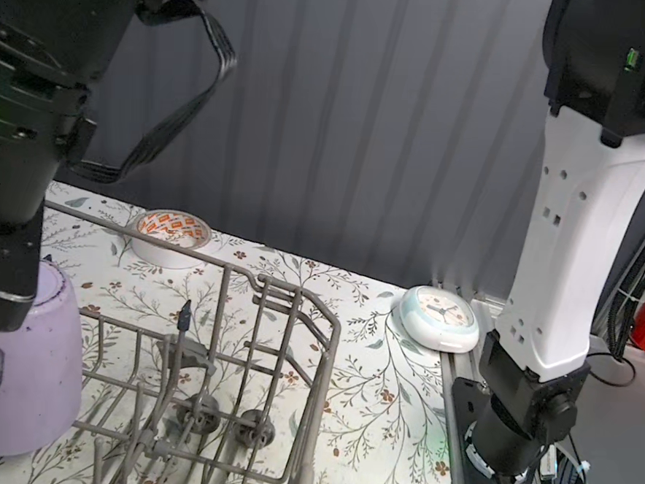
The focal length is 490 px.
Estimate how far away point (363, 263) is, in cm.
75.7
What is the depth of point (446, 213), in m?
0.711
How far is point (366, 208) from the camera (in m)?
0.711
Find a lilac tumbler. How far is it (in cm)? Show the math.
Pixel: (31, 412)
Edge pixels: (6, 455), (59, 270)
Size in pixels = √((59 - 6)² + (455 - 270)²) = 192 px
Actual size ≈ 11.8 cm
Distance from the camera = focal length · actual size / size in pixels = 490 · 11.8 / 192 = 30.1 cm
